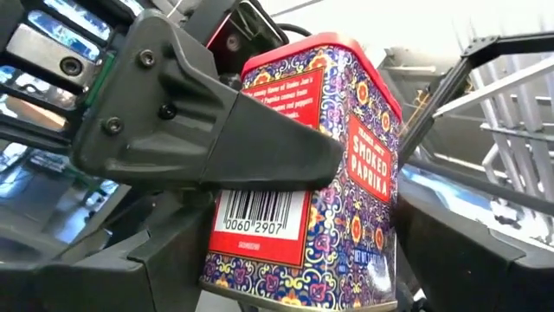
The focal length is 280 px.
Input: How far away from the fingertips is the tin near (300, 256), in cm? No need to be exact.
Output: roughly 4 cm
